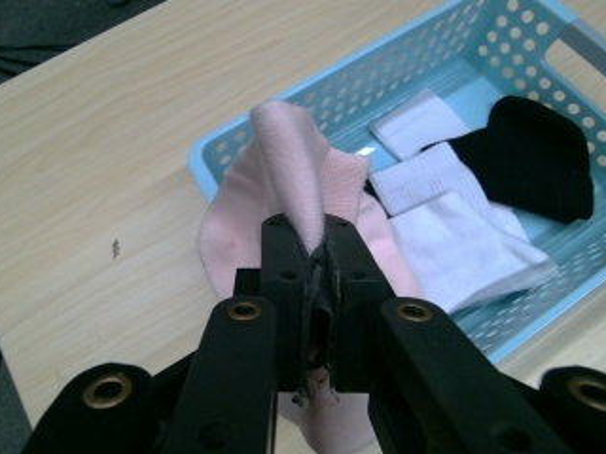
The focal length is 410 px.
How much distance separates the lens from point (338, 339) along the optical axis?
8.2 centimetres

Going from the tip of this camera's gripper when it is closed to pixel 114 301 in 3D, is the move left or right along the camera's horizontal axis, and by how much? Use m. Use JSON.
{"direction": "left", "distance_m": 0.149}

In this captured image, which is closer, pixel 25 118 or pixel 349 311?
pixel 349 311

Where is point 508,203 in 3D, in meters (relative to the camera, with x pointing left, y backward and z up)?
(-0.158, -0.331, 0.018)

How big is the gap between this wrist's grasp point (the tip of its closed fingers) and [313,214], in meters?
0.010

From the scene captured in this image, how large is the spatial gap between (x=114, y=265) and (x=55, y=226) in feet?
0.217

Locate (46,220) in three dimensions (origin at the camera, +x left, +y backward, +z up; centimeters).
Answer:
(22.0, -33.2, 0.6)

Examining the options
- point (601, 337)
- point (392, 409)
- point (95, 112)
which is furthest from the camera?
point (95, 112)

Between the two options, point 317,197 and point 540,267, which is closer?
point 317,197

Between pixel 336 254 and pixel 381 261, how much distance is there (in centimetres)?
20.3

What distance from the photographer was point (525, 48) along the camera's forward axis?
1.140ft

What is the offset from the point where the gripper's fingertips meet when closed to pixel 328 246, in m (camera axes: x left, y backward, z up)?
(-0.005, 0.014, 0.002)

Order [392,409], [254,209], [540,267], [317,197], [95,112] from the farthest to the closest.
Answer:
[95,112]
[540,267]
[254,209]
[317,197]
[392,409]

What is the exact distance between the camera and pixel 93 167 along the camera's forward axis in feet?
1.149

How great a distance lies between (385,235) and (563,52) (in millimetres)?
279

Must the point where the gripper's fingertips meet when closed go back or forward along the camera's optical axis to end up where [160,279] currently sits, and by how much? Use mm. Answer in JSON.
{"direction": "forward", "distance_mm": 207}

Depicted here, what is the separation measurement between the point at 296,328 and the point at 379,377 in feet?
0.059

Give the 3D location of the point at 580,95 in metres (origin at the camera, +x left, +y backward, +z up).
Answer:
(-0.214, -0.335, 0.102)

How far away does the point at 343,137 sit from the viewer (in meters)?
0.365

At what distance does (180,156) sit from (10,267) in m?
0.169

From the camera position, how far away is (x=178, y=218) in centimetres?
33.8

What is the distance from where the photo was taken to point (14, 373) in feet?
0.950

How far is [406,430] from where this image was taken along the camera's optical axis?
0.067 m

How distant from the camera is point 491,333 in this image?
26.2 centimetres

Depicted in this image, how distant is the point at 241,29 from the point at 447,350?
0.419m

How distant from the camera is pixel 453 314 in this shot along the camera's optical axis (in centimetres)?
31.3
